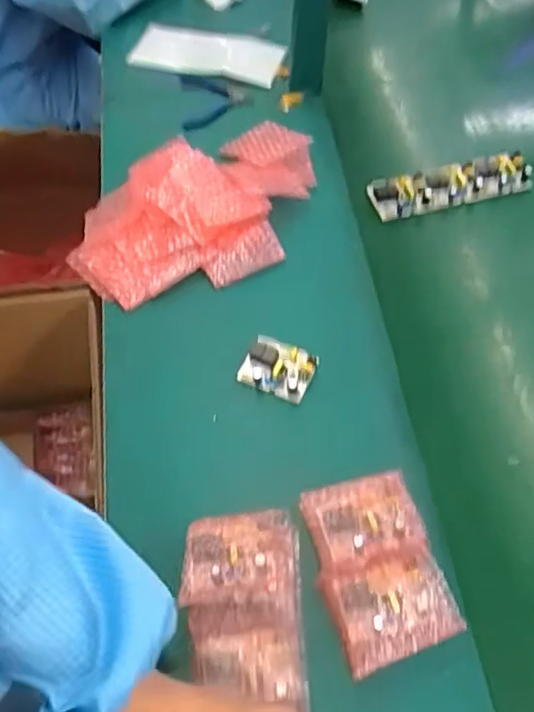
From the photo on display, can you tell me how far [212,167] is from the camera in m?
0.822

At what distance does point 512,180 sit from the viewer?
0.918m

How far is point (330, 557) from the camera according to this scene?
1.864 feet

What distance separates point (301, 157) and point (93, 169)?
660mm

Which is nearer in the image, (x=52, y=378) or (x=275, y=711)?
(x=275, y=711)

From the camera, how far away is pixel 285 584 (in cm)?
55.8

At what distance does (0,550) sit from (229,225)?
0.532 m

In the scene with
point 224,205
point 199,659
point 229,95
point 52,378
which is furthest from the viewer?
point 229,95

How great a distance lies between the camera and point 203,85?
1022mm

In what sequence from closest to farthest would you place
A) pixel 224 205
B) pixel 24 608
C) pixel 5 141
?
pixel 24 608, pixel 224 205, pixel 5 141

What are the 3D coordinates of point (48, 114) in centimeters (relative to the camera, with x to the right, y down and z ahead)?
(-46.2, -50.3, 132.1)

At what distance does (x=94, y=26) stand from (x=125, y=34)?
111 millimetres

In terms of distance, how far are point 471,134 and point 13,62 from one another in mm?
1796

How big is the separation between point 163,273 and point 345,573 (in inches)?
17.40

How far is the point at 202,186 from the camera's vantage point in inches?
31.56

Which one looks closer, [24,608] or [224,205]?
[24,608]

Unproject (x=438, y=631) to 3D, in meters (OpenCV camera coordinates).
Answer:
(0.152, 0.244, 0.503)

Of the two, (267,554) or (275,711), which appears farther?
(267,554)

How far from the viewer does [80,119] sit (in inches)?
51.30

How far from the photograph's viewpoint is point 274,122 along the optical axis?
39.05 inches

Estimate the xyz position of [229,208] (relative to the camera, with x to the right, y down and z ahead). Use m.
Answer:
(-0.048, -0.188, 0.795)

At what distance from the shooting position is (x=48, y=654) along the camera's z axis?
350mm

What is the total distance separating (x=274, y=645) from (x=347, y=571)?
96mm
